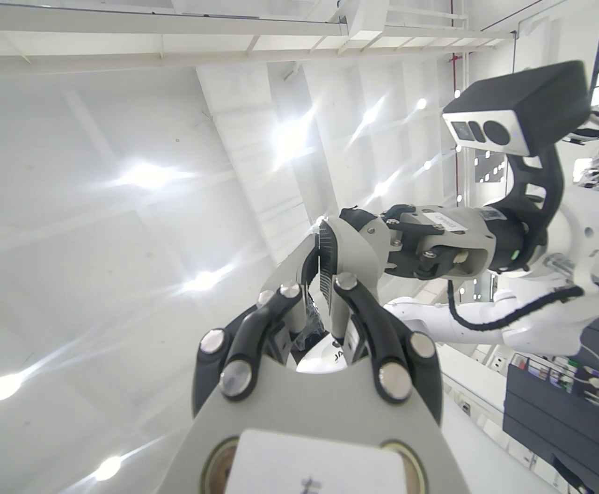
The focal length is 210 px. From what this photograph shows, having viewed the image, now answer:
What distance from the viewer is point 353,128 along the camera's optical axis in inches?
213.25

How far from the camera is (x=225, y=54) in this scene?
12.285 feet

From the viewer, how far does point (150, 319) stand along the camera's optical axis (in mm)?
3548

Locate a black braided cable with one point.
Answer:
[479,327]

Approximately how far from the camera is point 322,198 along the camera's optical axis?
549.9 centimetres

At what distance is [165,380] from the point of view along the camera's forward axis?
3.720 m

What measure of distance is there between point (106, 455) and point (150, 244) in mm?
3412

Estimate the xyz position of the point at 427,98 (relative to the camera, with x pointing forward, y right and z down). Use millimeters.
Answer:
(6587, 3483, -4174)

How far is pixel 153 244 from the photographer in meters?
3.554

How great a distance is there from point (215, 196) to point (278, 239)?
1.629 metres

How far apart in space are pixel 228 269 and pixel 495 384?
602.1 centimetres

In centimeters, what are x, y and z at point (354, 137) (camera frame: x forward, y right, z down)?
(540.2, 96.5, -242.1)

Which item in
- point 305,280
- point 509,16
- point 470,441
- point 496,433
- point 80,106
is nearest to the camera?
point 305,280

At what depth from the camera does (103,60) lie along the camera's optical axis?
9.180ft

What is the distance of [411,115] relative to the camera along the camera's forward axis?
6258 millimetres

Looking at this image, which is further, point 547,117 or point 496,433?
point 496,433

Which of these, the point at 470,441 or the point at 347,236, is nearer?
the point at 347,236

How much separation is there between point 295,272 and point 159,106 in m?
4.749
